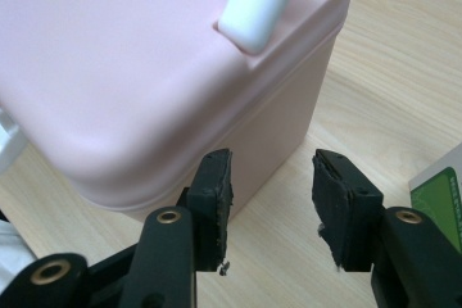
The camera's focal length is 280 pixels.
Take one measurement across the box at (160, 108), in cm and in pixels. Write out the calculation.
Real size ≈ 16.7 cm
Edge pixels: (4, 108), (312, 108)
Apparent size = 312 - 4 = 308 px
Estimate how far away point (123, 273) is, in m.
0.066
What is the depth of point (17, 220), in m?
0.236
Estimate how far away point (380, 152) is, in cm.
24.4
